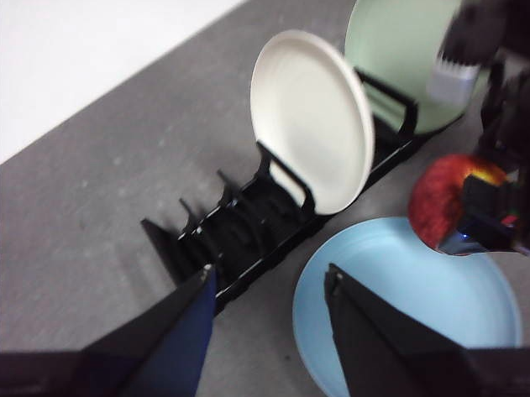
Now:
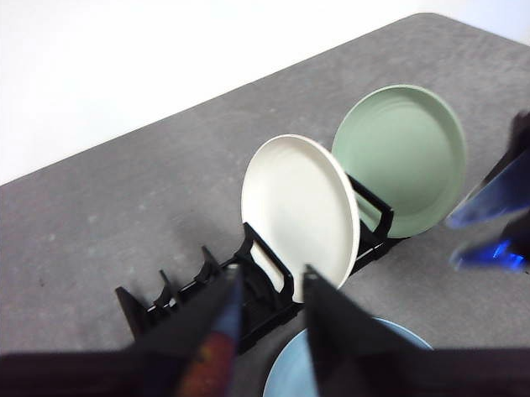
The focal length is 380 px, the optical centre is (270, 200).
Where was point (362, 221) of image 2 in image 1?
[385, 121]
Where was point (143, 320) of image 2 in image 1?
[173, 248]
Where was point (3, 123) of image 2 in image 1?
[16, 80]
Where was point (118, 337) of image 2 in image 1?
[156, 266]
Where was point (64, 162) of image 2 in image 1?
[83, 111]
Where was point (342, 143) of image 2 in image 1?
[355, 36]
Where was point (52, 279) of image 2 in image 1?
[91, 222]
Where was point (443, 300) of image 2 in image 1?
hidden
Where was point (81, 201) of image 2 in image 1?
[105, 145]
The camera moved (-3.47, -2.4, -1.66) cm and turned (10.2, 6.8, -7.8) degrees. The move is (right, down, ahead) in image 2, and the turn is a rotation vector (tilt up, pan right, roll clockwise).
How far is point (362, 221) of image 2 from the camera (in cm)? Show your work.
Same point in image 1: (385, 121)
Lens distortion: small
With the camera's turn undone = (385, 121) rotated by (-10.2, -6.8, 7.8) degrees = (340, 203)
Shift in x = 340 - 362 = -22 px
Pixels from centre = 340 - 270 = 70 px
Depth = (focal length * move right - pixels from centre * move ahead) / shift = (380 * (-3.47) - 70 * (-1.66)) / (-22) = (-1318.6 - (-116.2)) / (-22) = -1202.4 / (-22) = 54.7 cm
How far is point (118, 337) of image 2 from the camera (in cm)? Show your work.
Same point in image 1: (156, 266)
Lens distortion: small
With the camera's turn undone = (156, 266) rotated by (-10.2, -6.8, 7.8) degrees = (84, 322)
Shift in x = 84 - 118 = -34 px
Pixels from centre = 84 - 270 = -186 px
Depth = (focal length * move right - pixels from centre * move ahead) / shift = (380 * (-3.47) - (-186) * (-1.66)) / (-34) = (-1318.6 - 308.76) / (-34) = -1627.36 / (-34) = 47.9 cm
